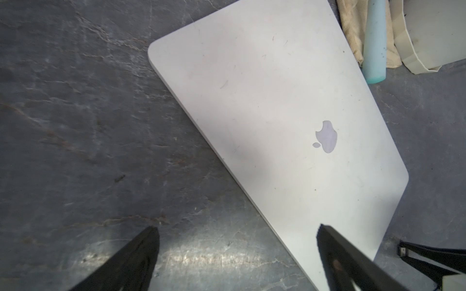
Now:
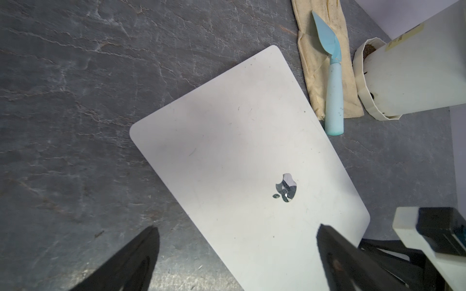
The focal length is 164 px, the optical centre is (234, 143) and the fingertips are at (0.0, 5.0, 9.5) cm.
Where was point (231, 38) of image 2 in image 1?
out of view
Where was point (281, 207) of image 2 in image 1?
[321, 158]
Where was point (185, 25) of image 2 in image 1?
out of view
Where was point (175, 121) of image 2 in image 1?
[201, 44]
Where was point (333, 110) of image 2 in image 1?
[374, 52]
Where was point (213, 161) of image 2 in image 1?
[247, 99]
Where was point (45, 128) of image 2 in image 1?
[40, 42]
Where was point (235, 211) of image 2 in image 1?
[273, 158]
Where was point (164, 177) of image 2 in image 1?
[192, 113]
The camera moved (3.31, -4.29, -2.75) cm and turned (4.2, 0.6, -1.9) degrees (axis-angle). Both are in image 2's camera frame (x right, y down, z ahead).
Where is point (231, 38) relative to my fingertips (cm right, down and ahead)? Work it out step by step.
Same point in image 1: out of view, so can't triangulate
Depth by eye ≈ 21.4 cm
Right of the camera ≈ -0.5 cm
Down from the camera ≈ -12.9 cm
From the fingertips = (right, down, depth) - fingertips = (-0.5, -12.9, 21.4) - (0.0, 5.0, 9.5) = (-0.5, -17.9, 11.9) cm
Between the fingers? no
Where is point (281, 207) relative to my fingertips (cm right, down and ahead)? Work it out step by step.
Same point in image 1: (321, 158)
Lens distortion: small
Corrected for the turn = (321, 158) rotated by (-4.2, -0.6, 1.9) degrees = (319, 173)
Parallax in x = 319 - 281 = 38 px
Pixels from centre = 319 - 234 = 85 px
Depth = (focal length * move right - pixels from centre * move ahead) / parallax = (164 * 3.31 - 85 * (-2.75)) / 38 = (542.84 - (-233.75)) / 38 = 776.59 / 38 = 20.4 cm
Right of the camera ≈ 5.7 cm
Down from the camera ≈ 7.5 cm
From the fingertips = (right, down, depth) - fingertips = (5.7, 7.5, 20.4) - (0.0, 5.0, 9.5) = (5.7, 2.5, 10.9) cm
Between the fingers? no
